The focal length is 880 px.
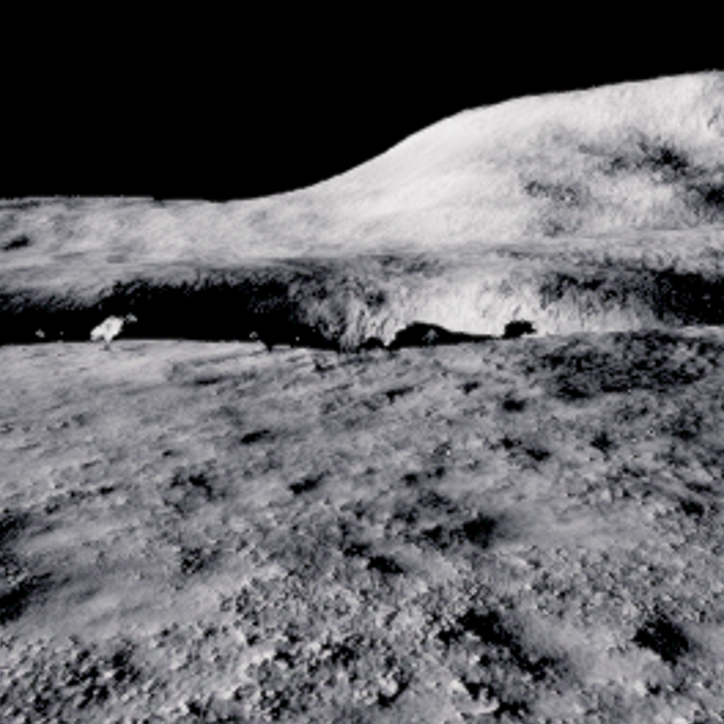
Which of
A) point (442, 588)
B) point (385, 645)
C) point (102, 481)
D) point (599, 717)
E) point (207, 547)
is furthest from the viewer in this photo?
point (102, 481)

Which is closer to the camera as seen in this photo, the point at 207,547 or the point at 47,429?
the point at 207,547

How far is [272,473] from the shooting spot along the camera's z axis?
358 inches

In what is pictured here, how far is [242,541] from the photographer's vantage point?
6833 mm

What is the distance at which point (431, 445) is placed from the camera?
10.8 metres

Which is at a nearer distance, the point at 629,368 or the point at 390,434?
the point at 390,434

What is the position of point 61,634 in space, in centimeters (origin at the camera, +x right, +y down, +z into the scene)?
(-177, 161, 481)

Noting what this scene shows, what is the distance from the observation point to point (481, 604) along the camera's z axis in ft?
18.6

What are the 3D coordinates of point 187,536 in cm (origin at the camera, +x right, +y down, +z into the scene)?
(-142, 142, 688)

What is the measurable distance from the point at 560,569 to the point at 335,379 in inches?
365

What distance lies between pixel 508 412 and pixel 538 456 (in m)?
2.47

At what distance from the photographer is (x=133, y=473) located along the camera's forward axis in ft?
29.0

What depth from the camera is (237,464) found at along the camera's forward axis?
9386 millimetres

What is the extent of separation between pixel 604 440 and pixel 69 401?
302 inches

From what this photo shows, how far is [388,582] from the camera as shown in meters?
6.04

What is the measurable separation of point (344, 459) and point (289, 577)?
387 centimetres

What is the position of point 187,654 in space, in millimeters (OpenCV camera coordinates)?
(-971, 1638, 4631)

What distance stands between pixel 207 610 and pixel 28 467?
4.52 m

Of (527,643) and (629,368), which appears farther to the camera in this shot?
(629,368)

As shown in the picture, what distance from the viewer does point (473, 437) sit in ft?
37.1

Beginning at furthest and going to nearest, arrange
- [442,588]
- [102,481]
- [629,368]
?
[629,368] → [102,481] → [442,588]

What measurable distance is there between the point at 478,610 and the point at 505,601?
0.88 feet

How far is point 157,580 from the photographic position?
231 inches
